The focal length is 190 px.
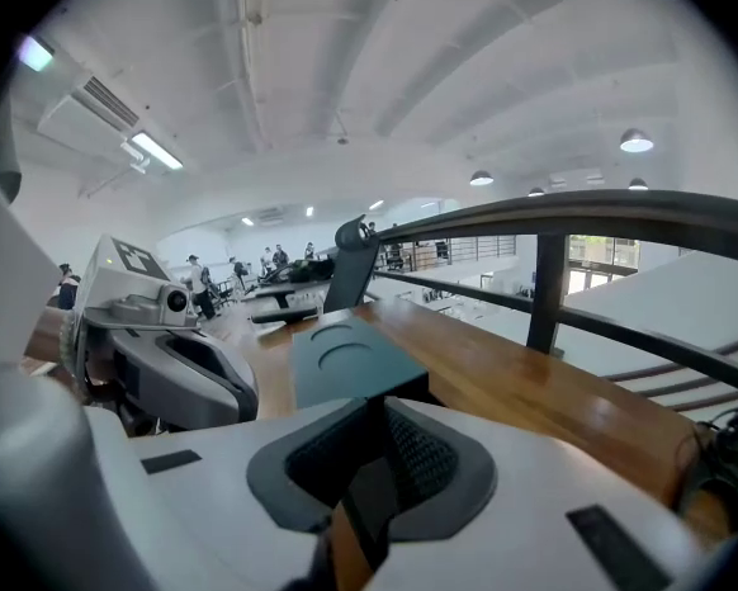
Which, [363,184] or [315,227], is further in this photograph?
[315,227]

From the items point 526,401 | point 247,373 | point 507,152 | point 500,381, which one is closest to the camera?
point 247,373

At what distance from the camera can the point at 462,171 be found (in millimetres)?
4018

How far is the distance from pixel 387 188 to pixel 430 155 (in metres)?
1.331

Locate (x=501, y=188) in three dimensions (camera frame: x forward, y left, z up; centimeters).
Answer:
(422.1, -355.0, 295.4)

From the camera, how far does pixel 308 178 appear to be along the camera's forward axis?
138.52 inches

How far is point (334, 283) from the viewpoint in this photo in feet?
3.896

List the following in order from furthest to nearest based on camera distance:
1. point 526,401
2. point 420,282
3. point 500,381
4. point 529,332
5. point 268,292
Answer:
point 268,292 → point 420,282 → point 529,332 → point 500,381 → point 526,401

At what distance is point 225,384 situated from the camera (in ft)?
0.259

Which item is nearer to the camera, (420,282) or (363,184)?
(420,282)

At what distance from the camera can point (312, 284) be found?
1.440m

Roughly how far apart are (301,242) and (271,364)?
4713mm

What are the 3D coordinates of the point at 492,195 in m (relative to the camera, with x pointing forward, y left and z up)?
(4.287, -3.261, 2.696)

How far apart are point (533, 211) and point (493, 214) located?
95 millimetres

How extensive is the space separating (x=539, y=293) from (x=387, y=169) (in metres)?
4.365

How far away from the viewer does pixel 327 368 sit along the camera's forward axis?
24.0cm

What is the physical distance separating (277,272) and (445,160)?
4.513 meters

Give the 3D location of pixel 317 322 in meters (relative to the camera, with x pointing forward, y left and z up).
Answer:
(0.616, 0.169, -0.089)

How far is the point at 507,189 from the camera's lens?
13.883 feet

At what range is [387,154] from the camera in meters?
3.611

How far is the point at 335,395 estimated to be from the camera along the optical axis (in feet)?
0.612

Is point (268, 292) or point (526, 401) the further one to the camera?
point (268, 292)

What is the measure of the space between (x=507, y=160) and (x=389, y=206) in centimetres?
328.7
